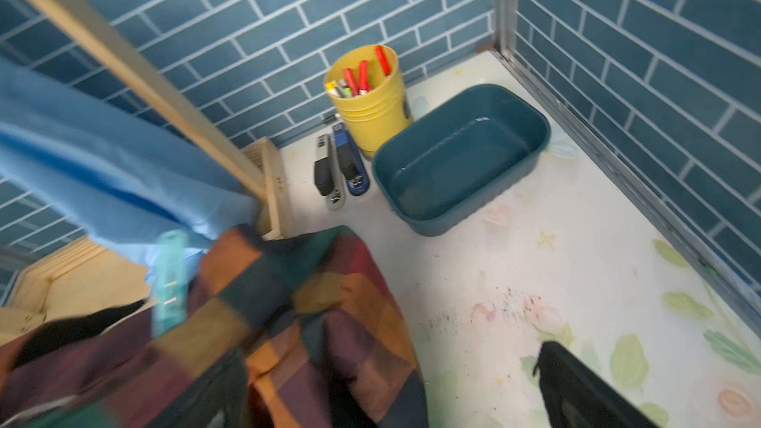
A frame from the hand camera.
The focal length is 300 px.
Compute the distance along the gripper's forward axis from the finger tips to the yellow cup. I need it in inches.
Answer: 15.1
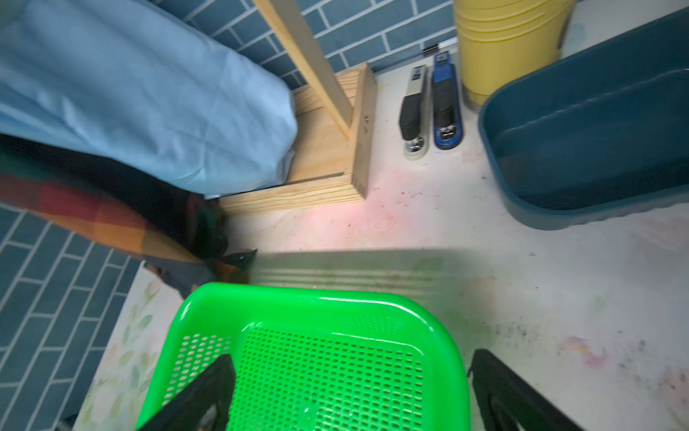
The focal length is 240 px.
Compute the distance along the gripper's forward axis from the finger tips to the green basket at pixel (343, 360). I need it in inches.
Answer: 5.6
